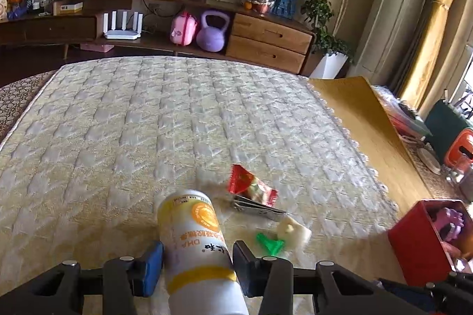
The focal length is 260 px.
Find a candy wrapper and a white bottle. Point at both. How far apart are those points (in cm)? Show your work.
Candy wrapper: at (244, 183), depth ≈ 25.0 cm
White bottle: at (203, 287), depth ≈ 11.1 cm
Difference in the image plane ≈ 6.3 cm
Depth difference = 25.0 − 11.1 = 13.9 cm
Total distance = √(difference in the image plane² + depth difference²) = √(6.3² + 13.9²) = 15.3 cm
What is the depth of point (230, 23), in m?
1.36
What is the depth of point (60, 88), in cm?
35.6
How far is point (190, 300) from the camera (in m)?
0.11
